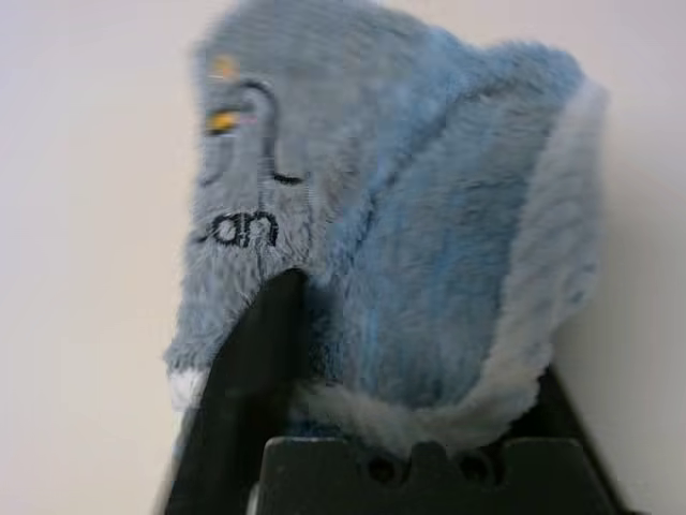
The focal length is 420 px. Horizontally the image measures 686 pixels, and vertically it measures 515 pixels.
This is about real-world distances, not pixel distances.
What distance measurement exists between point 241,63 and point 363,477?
0.120 m

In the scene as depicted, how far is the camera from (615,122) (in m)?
0.142

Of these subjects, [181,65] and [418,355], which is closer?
[418,355]

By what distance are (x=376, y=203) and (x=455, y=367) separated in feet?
0.148

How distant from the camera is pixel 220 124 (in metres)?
0.126

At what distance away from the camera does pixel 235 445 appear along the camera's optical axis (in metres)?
0.070

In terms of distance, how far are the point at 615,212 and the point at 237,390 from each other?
12.8cm

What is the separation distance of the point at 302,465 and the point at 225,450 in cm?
1.5

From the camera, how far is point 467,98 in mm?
116

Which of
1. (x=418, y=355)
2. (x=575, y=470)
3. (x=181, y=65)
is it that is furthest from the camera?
(x=181, y=65)

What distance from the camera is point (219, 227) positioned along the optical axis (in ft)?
0.383

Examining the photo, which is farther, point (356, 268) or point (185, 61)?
point (185, 61)

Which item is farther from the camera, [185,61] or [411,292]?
[185,61]

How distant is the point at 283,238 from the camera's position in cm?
11.5

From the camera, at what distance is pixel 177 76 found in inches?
6.55

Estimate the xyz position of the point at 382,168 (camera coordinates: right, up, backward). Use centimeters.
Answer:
(1.2, 2.4, -11.3)

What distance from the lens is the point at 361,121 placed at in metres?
0.119

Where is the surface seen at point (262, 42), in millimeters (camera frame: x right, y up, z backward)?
(-24, 67, -131)

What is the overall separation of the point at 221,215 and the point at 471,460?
3.40 inches

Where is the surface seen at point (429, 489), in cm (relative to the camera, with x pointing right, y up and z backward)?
(1.3, -3.3, -5.9)

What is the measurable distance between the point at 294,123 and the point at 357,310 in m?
0.058

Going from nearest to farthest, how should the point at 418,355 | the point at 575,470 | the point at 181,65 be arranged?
1. the point at 575,470
2. the point at 418,355
3. the point at 181,65

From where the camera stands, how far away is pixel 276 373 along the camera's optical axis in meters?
0.081
